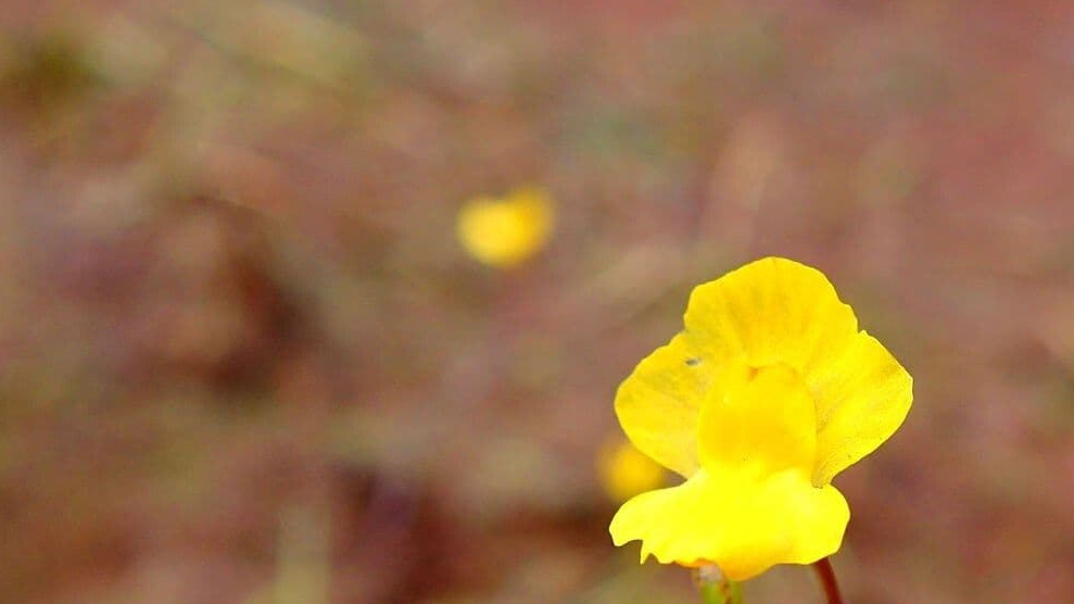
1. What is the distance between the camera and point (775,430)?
0.074m
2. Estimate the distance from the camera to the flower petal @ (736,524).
0.070m
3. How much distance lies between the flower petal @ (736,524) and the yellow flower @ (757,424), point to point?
0.005m
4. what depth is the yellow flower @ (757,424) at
0.073m
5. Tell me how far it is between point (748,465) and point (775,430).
0.002m
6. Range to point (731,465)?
0.074m
